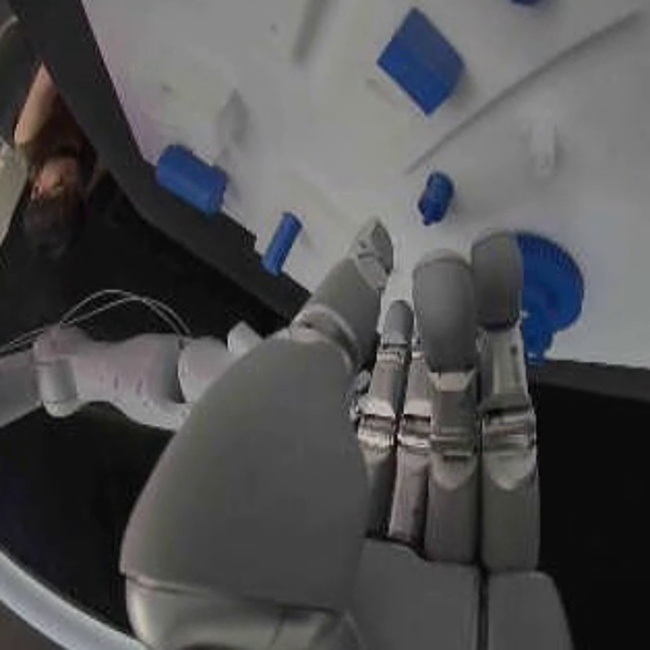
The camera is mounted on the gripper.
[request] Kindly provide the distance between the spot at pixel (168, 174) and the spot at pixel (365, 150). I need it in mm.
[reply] 174 mm
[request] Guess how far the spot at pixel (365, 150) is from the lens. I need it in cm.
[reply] 12.7 cm
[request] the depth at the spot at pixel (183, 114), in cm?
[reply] 15.2 cm
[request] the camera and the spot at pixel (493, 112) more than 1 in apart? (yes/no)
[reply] yes
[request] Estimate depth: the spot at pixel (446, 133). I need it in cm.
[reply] 9.2 cm
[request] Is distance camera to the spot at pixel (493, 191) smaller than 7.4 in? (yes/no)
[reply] yes
